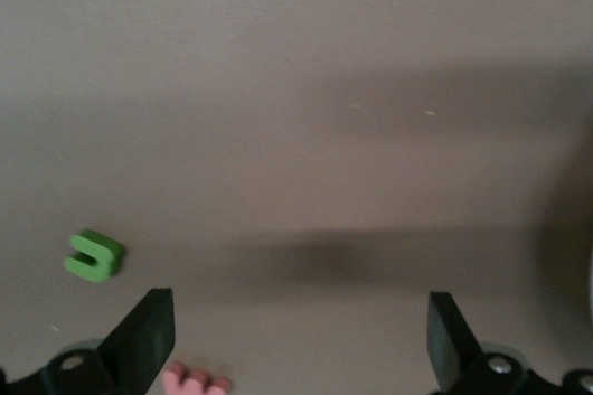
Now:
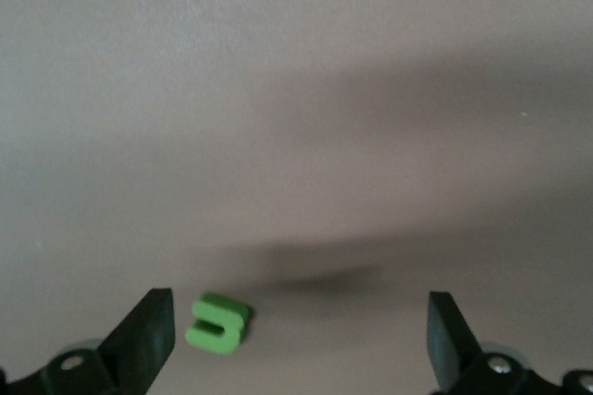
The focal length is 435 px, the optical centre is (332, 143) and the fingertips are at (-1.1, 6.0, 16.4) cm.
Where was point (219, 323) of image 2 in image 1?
[93, 255]
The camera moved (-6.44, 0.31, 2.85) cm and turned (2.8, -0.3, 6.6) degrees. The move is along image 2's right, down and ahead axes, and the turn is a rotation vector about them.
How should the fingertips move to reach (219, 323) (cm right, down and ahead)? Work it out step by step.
Same point in image 1: (93, 255)
Lens distortion: small
Corrected for the turn = (93, 255) rotated by (-2.8, 0.3, -6.6) degrees = (108, 305)
Disparity in x = 108 - 219 = -111 px
Pixels from centre = 108 - 332 = -224 px
Depth = (focal length * move right - pixels from centre * move ahead) / disparity = (435 * (-6.44) - (-224) * 2.85) / (-111) = (-2801.4 - (-638.4)) / (-111) = -2163 / (-111) = 19.5 cm
Right of the camera = (x - centre x) * depth / focal length = (219 - 332) * 19.5 / 435 = -5.1 cm
Down from the camera = (y - centre y) * depth / focal length = (323 - 143) * 19.5 / 435 = 8.1 cm
From the fingertips = (right, down, depth) - fingertips = (-5.1, 8.1, 19.5) - (-1.1, 6.0, 16.4) = (-4.0, 2.1, 3.1) cm
Between the fingers? no
